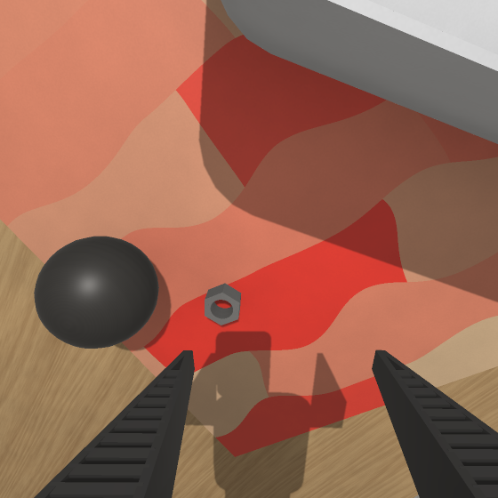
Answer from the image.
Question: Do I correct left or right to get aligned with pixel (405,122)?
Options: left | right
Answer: right

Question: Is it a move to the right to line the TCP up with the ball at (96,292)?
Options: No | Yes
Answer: No

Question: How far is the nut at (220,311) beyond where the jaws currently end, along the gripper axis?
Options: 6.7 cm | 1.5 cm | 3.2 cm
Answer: 6.7 cm

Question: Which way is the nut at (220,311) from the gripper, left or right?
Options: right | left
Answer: left

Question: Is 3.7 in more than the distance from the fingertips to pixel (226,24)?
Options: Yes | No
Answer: No

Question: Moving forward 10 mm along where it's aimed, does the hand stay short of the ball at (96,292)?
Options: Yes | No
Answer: Yes

